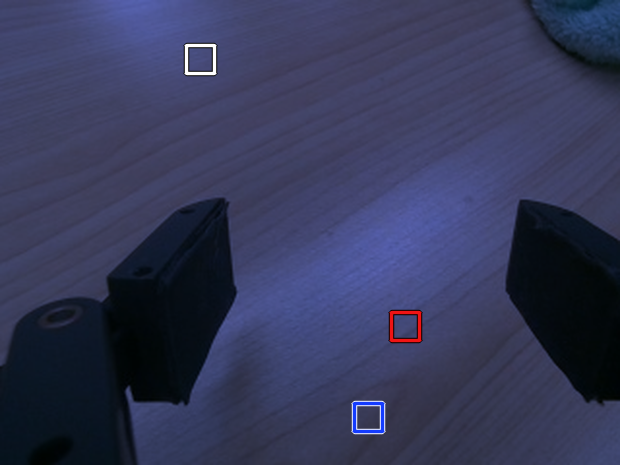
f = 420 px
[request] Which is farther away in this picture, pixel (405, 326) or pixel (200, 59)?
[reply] pixel (200, 59)
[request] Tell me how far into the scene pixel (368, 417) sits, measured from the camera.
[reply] 11.6 cm
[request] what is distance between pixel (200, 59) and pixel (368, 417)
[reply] 16.1 cm
